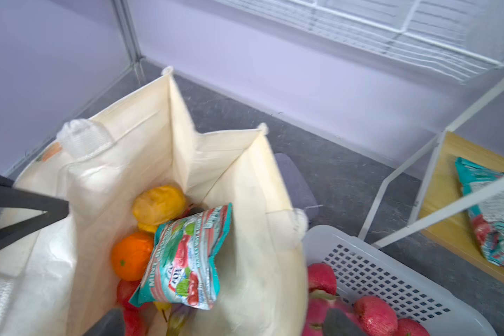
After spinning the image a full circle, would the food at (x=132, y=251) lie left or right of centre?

Left.

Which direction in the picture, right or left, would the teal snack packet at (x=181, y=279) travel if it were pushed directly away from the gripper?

Left.

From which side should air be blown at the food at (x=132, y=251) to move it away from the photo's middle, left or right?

Right.

